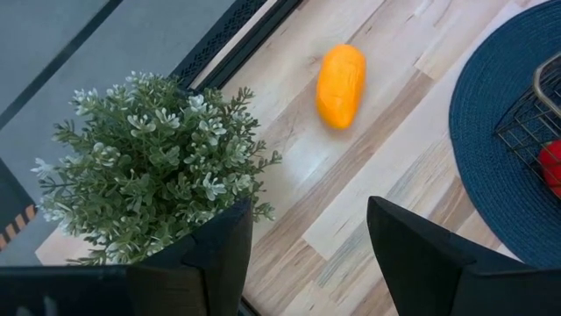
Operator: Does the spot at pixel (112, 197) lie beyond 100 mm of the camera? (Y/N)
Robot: Y
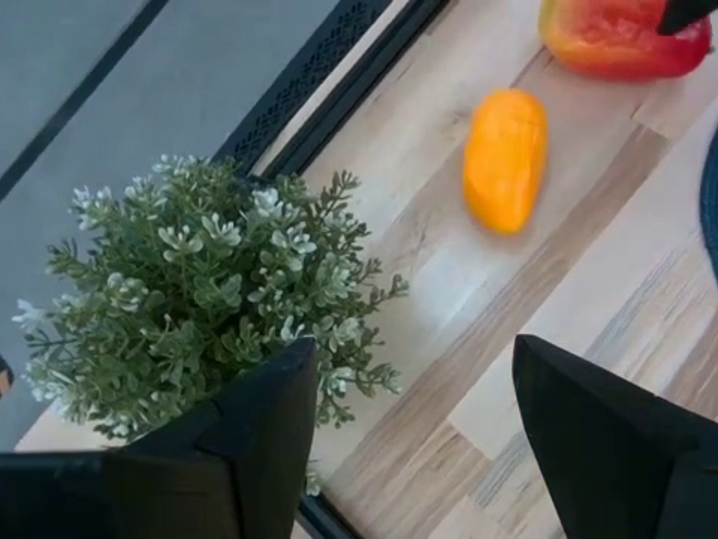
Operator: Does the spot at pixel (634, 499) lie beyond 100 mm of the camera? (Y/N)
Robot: N
